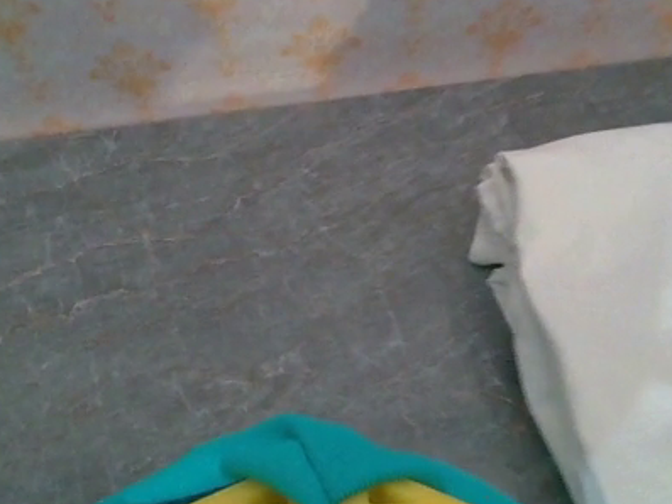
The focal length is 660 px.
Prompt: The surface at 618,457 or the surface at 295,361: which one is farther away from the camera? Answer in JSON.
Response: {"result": "surface at 295,361"}

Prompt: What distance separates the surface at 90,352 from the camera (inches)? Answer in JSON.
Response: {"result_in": 16.1}

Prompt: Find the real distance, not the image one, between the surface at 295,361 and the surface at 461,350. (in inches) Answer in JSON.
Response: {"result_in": 4.0}

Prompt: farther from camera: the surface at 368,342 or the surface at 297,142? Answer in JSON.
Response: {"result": "surface at 297,142"}

